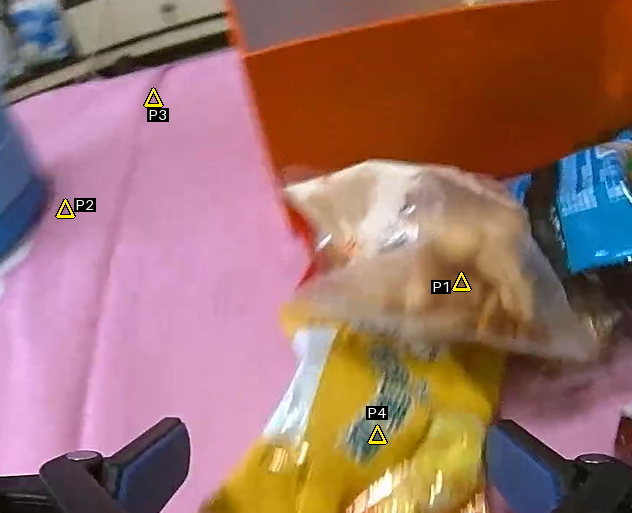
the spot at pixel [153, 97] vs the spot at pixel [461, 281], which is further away spot at pixel [153, 97]
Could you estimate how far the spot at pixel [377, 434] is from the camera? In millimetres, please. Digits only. 152
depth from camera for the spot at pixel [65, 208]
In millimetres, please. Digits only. 359
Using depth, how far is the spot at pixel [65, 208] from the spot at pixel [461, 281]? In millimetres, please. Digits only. 287
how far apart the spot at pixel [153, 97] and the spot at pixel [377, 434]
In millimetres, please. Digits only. 385
